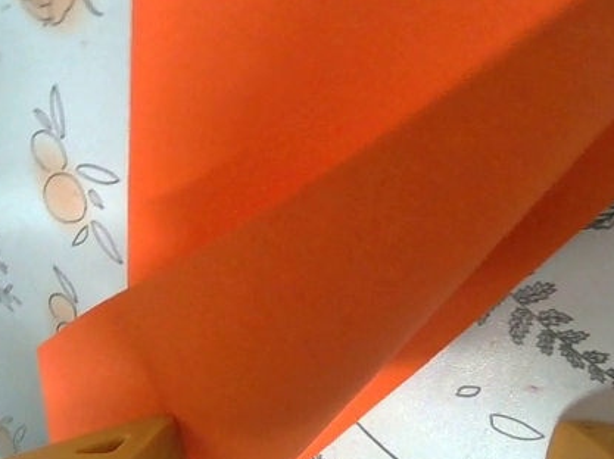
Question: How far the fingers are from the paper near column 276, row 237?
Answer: The gap between the jaw tips and the paper near column 276, row 237 is about 37mm.

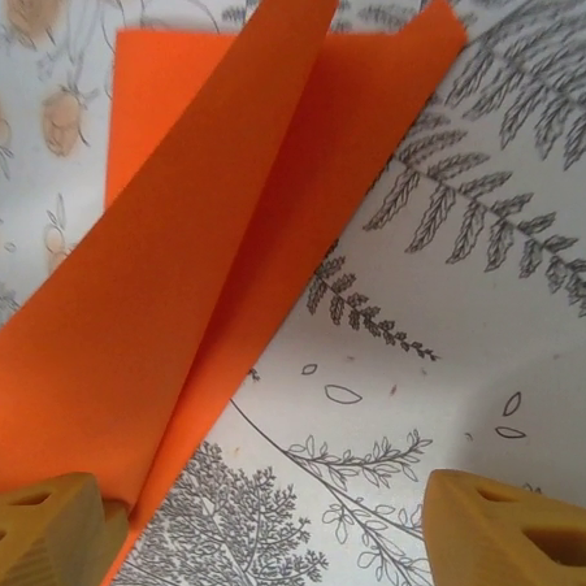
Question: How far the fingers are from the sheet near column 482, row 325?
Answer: The gap between the jaw tips and the sheet near column 482, row 325 is about 51mm.

